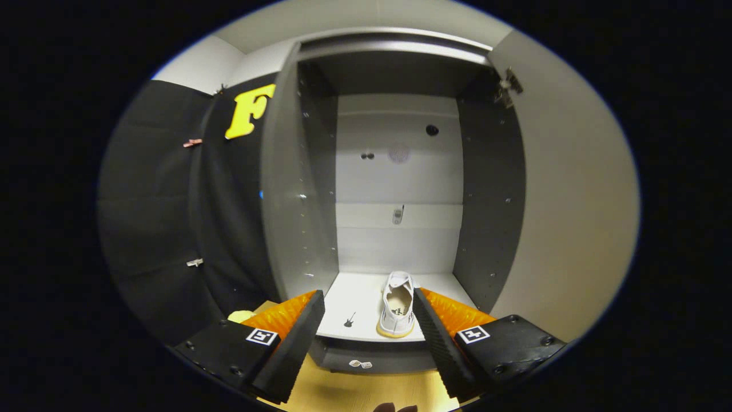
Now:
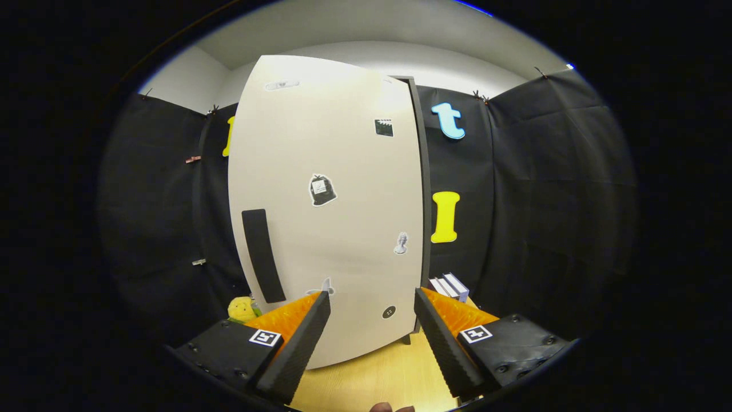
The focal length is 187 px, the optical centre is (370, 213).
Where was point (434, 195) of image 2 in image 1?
hidden
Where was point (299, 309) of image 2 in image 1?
on the gripper
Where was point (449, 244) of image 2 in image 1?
hidden
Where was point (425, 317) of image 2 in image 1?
on the gripper
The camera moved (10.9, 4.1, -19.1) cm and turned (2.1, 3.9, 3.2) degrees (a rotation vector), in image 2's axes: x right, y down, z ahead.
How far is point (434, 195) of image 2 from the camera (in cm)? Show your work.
Match in image 1: hidden, so can't triangulate
Estimated depth: about 83.7 cm
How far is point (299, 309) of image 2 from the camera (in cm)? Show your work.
Match in image 1: it moves with the camera, so can't triangulate
Estimated depth: about 10.8 cm
